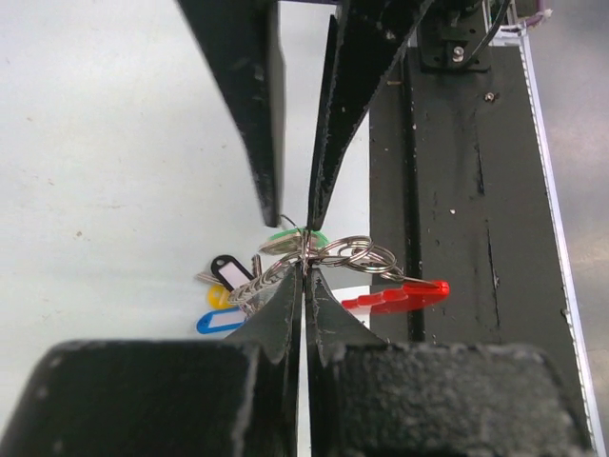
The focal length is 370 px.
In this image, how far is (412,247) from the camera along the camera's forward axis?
0.324m

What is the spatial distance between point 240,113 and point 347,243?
0.237ft

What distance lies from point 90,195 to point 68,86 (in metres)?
0.124

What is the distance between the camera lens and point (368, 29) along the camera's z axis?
0.082 meters

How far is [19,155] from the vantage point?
33.5 centimetres

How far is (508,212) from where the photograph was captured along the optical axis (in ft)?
1.069

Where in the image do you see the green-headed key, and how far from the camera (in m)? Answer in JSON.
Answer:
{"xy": [295, 238], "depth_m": 0.158}

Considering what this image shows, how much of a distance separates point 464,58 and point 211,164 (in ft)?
0.896

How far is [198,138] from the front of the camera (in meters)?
0.345

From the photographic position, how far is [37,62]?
0.368 m

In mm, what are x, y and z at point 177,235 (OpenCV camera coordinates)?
(-111, 4, 315)

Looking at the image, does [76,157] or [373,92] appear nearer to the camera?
[373,92]

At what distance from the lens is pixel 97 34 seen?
0.381m

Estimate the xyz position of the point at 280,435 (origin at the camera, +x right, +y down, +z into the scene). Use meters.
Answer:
(-0.005, 0.034, 0.061)

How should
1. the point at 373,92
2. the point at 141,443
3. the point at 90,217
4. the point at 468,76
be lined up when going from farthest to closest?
the point at 468,76
the point at 90,217
the point at 373,92
the point at 141,443

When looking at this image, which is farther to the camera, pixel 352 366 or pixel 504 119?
pixel 504 119

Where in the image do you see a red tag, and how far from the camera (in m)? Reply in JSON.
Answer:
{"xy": [400, 295], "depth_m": 0.197}

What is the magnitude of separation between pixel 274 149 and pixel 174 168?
252mm

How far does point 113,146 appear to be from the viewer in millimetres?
341
